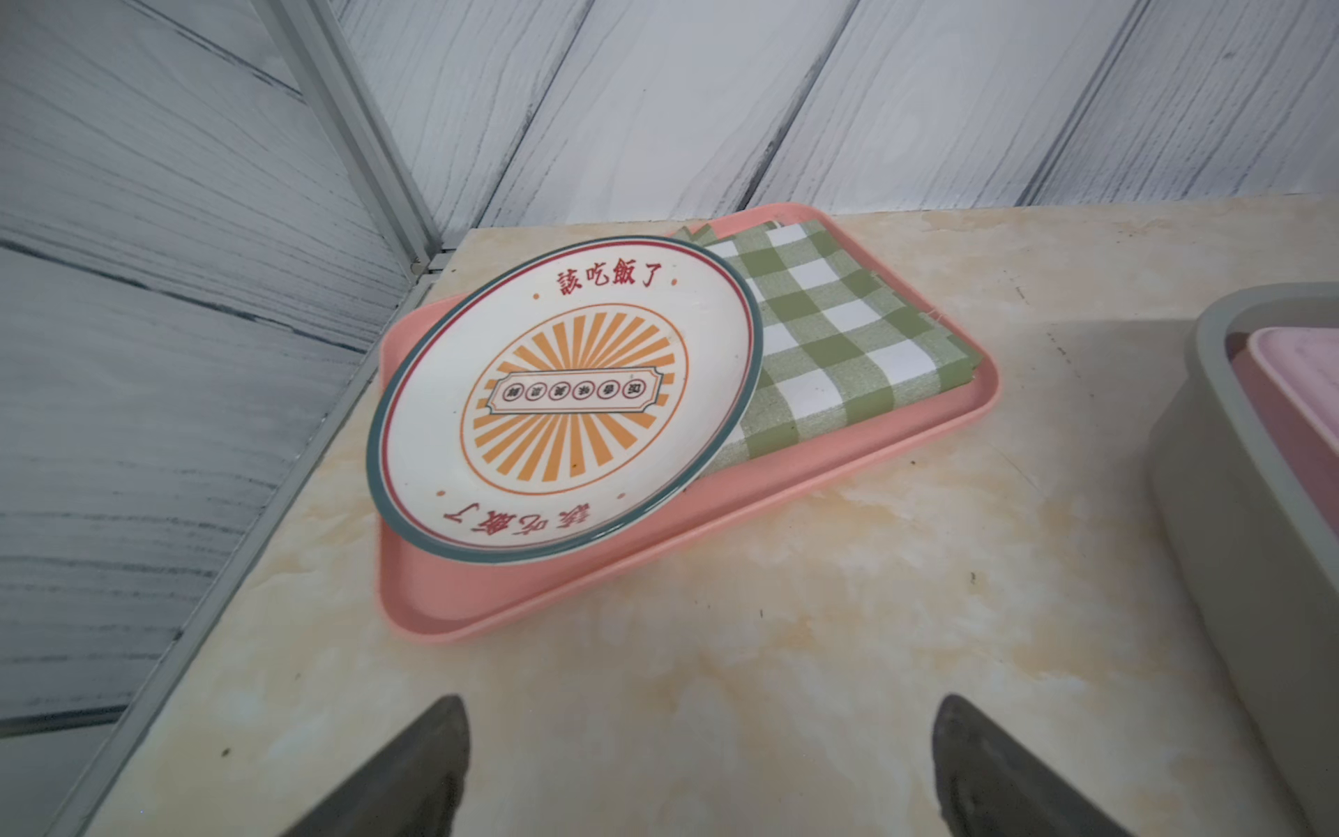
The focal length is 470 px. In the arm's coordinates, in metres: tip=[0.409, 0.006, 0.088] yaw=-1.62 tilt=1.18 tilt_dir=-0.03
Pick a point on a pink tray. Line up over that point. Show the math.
Pink tray: pixel (443, 600)
Spot straight below the gripper: (697, 768)
Gap right in the image ≈ -0.102 m
Gap up in the image ≈ 0.054 m
Image right, in the arm's axes = (cos(yaw), sin(yaw)) = (cos(-1.62), sin(-1.62)) = (-0.049, -0.999)
Image up, in the arm's axes = (-sin(yaw), cos(yaw)) = (0.999, -0.049)
Move = gap right × image right + gap up × image up = -0.102 × (-0.049, -0.999) + 0.054 × (0.999, -0.049) = (0.059, 0.099) m
Goal = tip + move = (0.409, 0.006) + (0.059, 0.099) = (0.468, 0.105) m
Length of the move = √(0.059² + 0.099²) = 0.115 m
Lined up already (within 0.02 m)? 0.115 ≥ 0.02, so no
